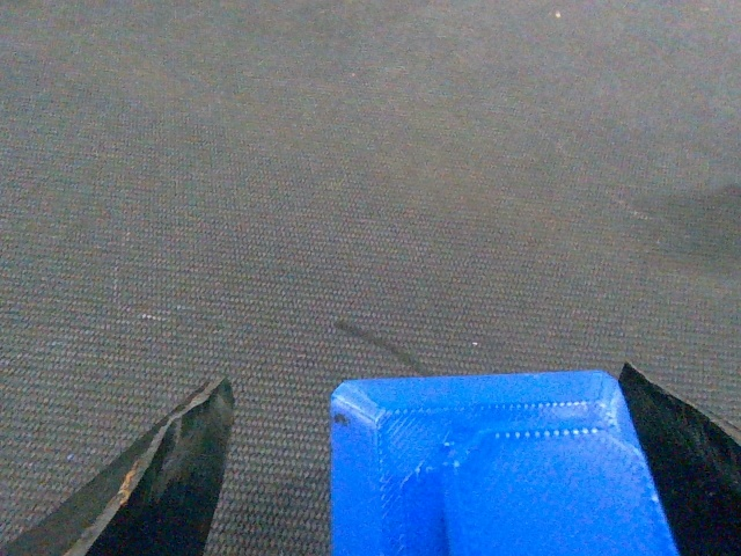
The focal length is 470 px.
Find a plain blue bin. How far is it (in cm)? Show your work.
Location: (500, 463)
Edges: (332, 463), (646, 463)
Apparent span = 646 - 332 = 314 px
Physical span ≈ 4.5 cm
Depth = focal length × physical span / apparent span = 470 × 4.5 / 314 = 6.7 cm
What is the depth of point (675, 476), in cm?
8.4
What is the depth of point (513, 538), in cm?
6.0
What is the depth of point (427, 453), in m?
0.068
